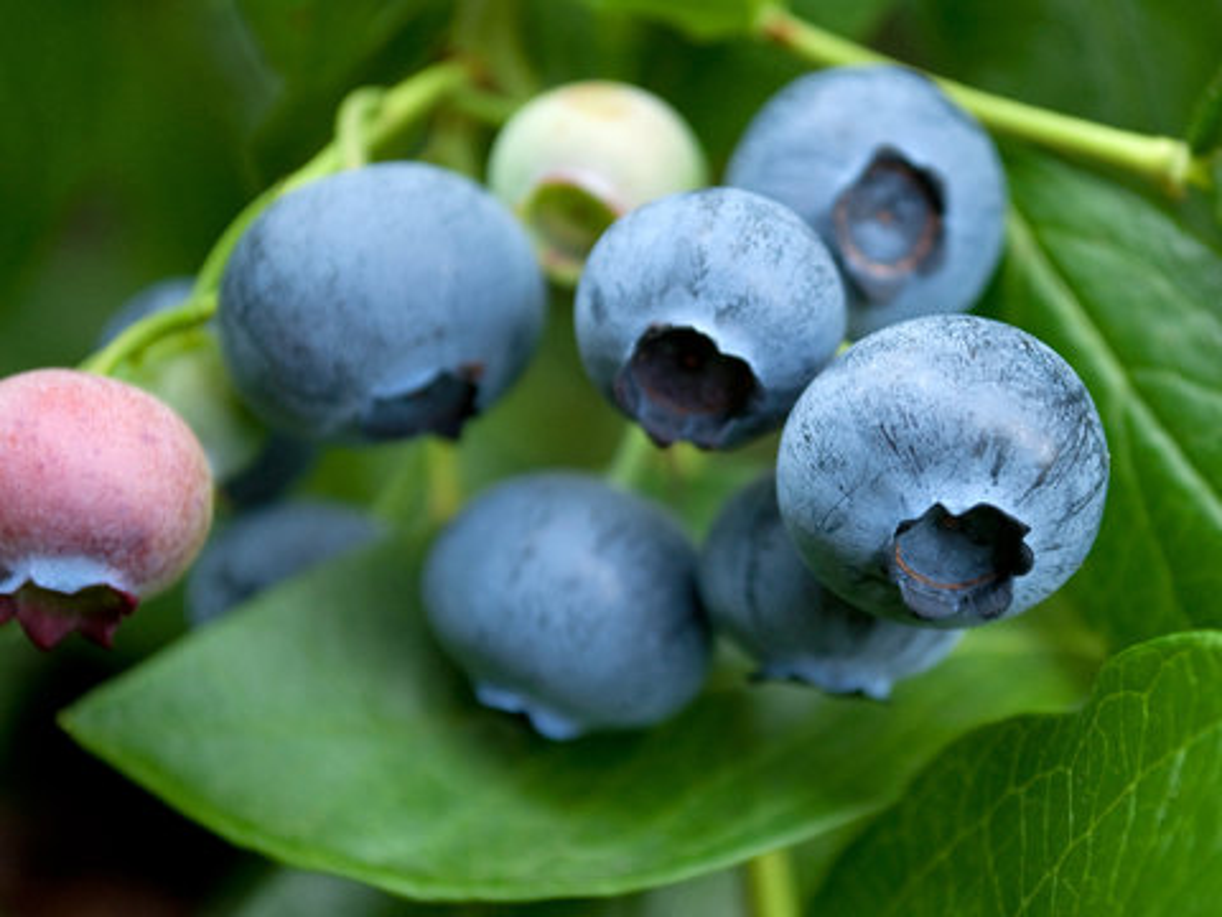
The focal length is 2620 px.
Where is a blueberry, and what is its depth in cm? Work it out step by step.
Location: (943, 472)
Opposite edges: (777, 495), (1106, 449)
Size in the image = sqrt((1106 - 777)^2 + (495 - 449)^2) = 332 px
True size ≈ 1.5 cm
Depth = focal length * true size / size in the image = 2620 * 1.5 / 332 = 11.8 cm
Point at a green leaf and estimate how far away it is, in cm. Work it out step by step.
Location: (477, 780)
Opposite edges: (64, 719), (1065, 704)
Size in the image = sqrt((1065 - 64)^2 + (719 - 704)^2) = 1001 px
True size ≈ 5.8 cm
Depth = focal length * true size / size in the image = 2620 * 5.8 / 1001 = 15.2 cm
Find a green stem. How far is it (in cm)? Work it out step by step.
Location: (322, 164)
Opposite edges: (82, 368), (459, 62)
Size in the image = sqrt((459 - 82)^2 + (368 - 62)^2) = 486 px
True size ≈ 2.8 cm
Depth = focal length * true size / size in the image = 2620 * 2.8 / 486 = 15.1 cm
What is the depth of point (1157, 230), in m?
0.151
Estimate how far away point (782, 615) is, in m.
0.133
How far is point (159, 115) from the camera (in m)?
0.200
